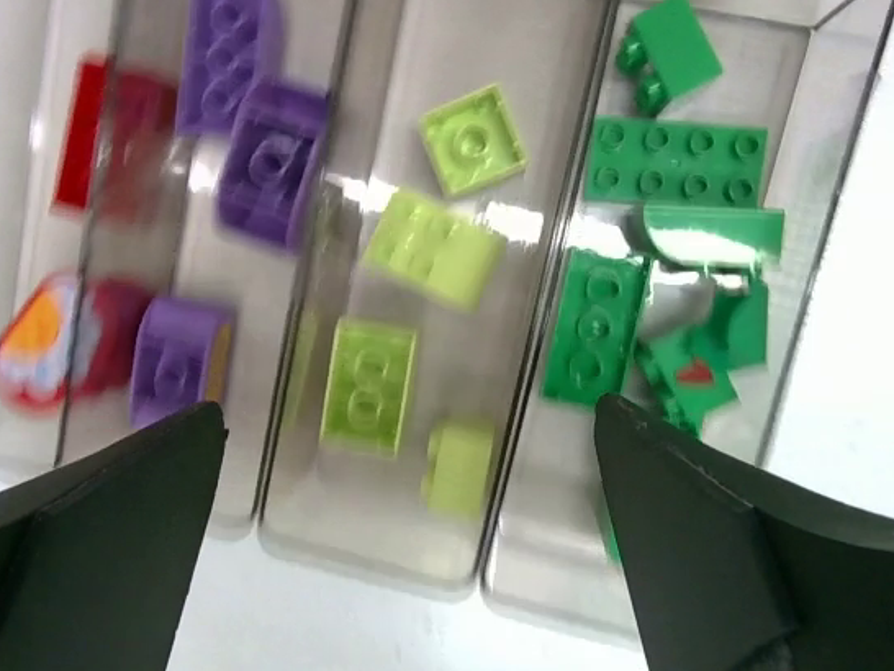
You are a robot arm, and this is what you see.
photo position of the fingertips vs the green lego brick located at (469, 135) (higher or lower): lower
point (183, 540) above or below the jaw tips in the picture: below
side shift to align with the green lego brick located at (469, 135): 0.8 in right
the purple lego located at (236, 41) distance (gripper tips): 7.0 in
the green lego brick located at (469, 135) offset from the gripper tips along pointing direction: 5.1 in
